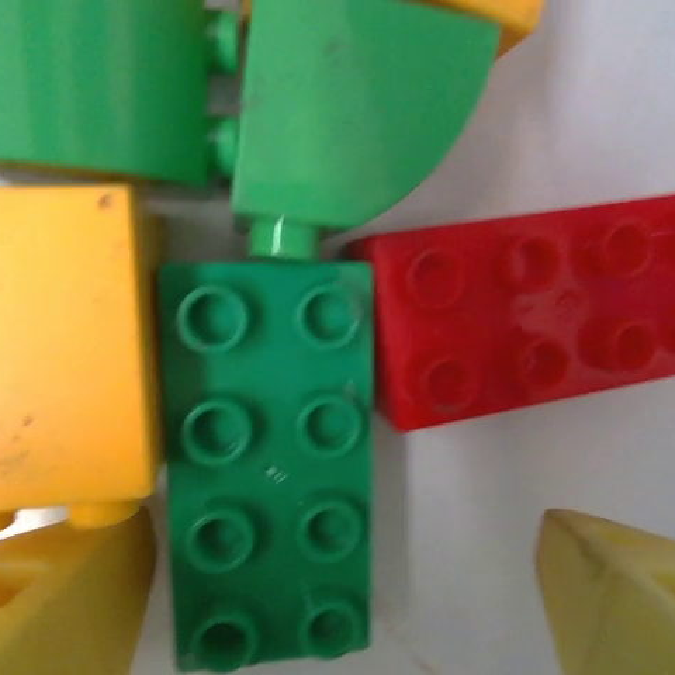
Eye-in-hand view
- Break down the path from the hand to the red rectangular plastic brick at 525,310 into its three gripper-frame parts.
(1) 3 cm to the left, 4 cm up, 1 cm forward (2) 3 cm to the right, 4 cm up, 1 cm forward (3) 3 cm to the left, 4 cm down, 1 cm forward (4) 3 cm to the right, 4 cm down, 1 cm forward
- 2
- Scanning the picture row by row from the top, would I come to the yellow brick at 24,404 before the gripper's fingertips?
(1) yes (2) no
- 1
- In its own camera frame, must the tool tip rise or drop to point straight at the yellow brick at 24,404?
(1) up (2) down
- 1
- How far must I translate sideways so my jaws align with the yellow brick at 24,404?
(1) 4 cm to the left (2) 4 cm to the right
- 1
